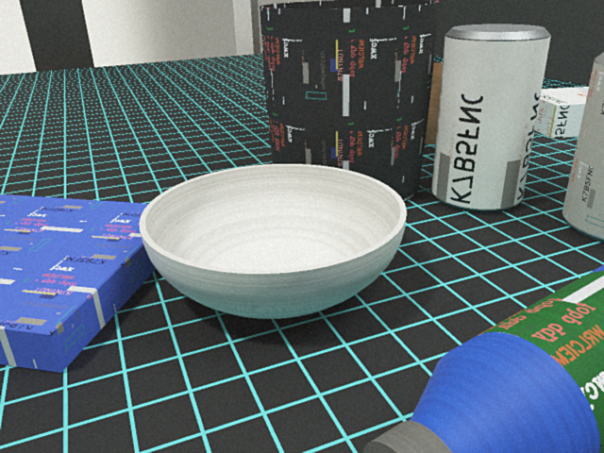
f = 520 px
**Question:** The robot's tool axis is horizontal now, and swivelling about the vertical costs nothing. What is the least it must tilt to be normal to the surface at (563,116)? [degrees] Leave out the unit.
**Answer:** 0

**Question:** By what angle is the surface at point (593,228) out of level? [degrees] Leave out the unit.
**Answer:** 90

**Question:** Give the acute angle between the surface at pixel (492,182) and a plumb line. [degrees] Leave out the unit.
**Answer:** 0

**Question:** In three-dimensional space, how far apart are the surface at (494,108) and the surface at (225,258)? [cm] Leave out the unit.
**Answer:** 19.7

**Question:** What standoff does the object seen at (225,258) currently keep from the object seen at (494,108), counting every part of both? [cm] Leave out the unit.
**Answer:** 8.1

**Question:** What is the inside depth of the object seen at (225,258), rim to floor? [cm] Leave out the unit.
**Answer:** 4.1

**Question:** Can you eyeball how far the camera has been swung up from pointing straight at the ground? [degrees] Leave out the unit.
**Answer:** 64

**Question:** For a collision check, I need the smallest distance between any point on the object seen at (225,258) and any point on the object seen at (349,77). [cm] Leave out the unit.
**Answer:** 2.6

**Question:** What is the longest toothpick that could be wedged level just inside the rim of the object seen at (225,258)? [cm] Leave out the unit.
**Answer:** 13.5

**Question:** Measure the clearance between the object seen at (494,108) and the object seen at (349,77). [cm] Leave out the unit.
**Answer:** 0.7

